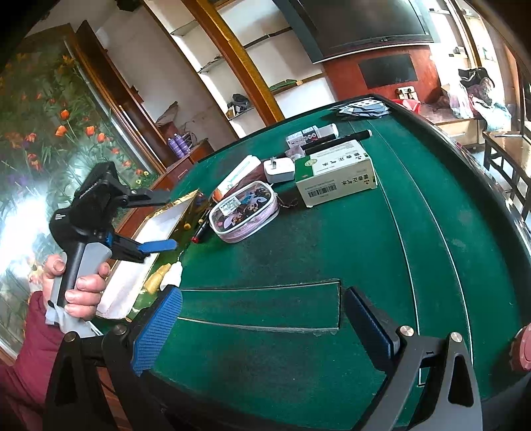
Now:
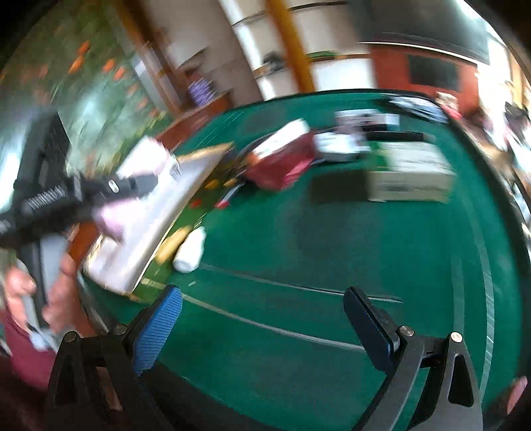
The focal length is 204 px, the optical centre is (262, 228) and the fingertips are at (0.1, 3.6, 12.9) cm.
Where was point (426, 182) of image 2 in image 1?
[348, 176]
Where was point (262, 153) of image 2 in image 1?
[224, 190]
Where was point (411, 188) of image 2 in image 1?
[338, 185]
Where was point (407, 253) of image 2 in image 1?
[345, 240]
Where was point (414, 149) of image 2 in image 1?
[340, 149]
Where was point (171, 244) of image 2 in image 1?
[156, 278]
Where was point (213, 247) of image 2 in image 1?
[189, 274]
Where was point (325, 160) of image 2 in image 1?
[275, 183]
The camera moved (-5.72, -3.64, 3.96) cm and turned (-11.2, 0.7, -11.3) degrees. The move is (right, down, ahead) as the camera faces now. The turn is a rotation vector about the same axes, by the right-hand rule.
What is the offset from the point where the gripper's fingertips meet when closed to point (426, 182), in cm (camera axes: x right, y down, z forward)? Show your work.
Match in image 1: (348, 176)
Lens distortion: too large to triangulate
Estimated depth ≈ 17.0 cm
Right of the camera ≈ 18.4 cm
Down from the camera ≈ -5.2 cm
From the fingertips = (right, down, depth) - fingertips = (18.4, -5.2, 17.0) - (0.1, 3.6, 12.9) = (18.3, -8.8, 4.1) cm
Between the fingers? no
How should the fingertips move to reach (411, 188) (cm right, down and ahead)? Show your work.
Match in image 1: (338, 185)
Lens distortion: too large to triangulate
Estimated depth ≈ 18.2 cm
Right of the camera ≈ 16.8 cm
Down from the camera ≈ -4.6 cm
From the fingertips = (right, down, depth) - fingertips = (16.8, -4.6, 18.2) - (0.1, 3.6, 12.9) = (16.7, -8.2, 5.3) cm
Between the fingers? no
